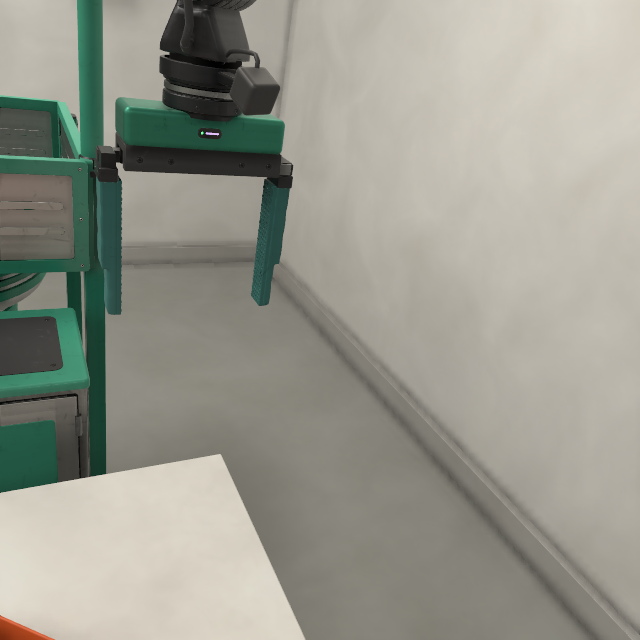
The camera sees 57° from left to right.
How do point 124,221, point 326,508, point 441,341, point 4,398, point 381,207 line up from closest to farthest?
point 4,398, point 326,508, point 441,341, point 381,207, point 124,221

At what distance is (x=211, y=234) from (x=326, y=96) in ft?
3.25

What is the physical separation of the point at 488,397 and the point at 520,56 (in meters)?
0.95

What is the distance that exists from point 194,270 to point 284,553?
6.008ft

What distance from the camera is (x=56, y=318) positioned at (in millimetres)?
866

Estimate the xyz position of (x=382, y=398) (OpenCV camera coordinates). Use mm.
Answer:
(238, 299, 2225)

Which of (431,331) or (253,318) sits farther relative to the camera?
(253,318)

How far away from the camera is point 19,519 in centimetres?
63.1

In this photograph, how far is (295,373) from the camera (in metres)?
2.30

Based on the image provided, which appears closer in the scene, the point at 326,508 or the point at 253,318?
the point at 326,508

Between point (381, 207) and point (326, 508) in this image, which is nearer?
point (326, 508)

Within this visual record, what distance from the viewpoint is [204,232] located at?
121.76 inches

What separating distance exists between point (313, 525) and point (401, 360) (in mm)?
748

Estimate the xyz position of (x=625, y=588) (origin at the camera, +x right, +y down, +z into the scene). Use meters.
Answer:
(0.721, 0.634, 1.381)

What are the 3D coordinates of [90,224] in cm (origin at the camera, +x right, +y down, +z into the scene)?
(-34.6, -14.4, 88.2)

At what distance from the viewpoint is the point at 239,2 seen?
1.431 feet

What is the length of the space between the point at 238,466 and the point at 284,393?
1.438 ft

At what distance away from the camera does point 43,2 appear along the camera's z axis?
2.34 m

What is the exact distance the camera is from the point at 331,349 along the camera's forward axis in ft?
8.25

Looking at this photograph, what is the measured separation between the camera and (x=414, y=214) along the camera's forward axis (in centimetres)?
201.6

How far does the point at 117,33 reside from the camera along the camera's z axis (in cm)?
249.7

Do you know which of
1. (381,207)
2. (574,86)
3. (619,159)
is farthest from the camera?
(381,207)

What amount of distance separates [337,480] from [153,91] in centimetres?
194.2
